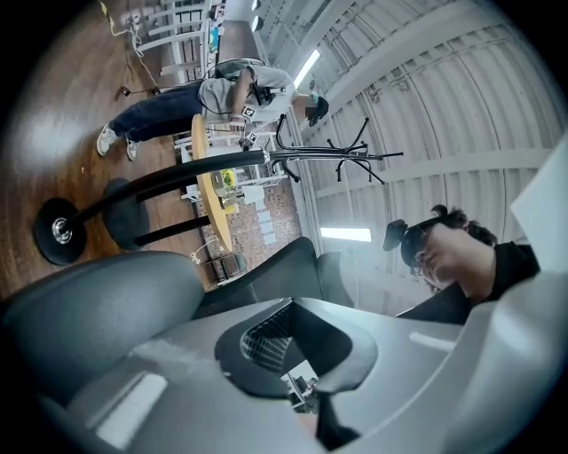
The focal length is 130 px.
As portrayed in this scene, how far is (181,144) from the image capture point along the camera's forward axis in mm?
1641

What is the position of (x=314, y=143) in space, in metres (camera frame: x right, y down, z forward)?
(0.629, -1.937, 2.693)

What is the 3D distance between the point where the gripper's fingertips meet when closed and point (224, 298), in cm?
28.4

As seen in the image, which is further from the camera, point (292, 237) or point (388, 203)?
point (292, 237)

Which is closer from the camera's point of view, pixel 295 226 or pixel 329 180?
pixel 329 180

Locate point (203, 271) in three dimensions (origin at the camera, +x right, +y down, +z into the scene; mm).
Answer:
(-1371, 713, 1955)

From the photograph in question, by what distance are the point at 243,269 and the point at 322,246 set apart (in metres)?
1.786

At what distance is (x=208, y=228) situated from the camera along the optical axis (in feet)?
7.694

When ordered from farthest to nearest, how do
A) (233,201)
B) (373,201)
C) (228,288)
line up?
(373,201)
(233,201)
(228,288)

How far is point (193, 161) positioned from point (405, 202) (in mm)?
2197

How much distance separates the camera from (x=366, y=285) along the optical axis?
231.1 cm

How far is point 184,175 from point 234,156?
0.166 meters

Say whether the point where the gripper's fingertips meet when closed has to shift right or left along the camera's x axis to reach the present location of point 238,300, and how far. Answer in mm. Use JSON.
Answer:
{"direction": "left", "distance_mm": 137}

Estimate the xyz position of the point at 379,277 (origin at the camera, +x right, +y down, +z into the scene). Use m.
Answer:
(1.605, 0.840, 1.982)

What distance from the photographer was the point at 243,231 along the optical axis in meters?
2.681

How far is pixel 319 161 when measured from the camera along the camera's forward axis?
8.877ft

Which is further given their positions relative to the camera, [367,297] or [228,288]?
[367,297]

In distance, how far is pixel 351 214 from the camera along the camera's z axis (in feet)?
6.716

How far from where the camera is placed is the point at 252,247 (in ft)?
9.090

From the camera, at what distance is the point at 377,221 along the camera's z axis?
6.322 feet

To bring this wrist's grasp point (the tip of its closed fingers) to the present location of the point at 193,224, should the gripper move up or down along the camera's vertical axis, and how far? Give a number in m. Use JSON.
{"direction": "up", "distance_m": 0.081}

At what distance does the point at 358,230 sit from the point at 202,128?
193.6cm

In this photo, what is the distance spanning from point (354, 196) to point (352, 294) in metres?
2.038

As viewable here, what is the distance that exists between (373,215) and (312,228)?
1335mm

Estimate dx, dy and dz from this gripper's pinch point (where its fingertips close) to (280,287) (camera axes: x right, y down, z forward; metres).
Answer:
(-0.027, 0.139, 0.305)

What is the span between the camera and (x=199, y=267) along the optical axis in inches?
72.06

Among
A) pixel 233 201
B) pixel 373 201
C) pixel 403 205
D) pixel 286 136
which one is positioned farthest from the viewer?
pixel 286 136
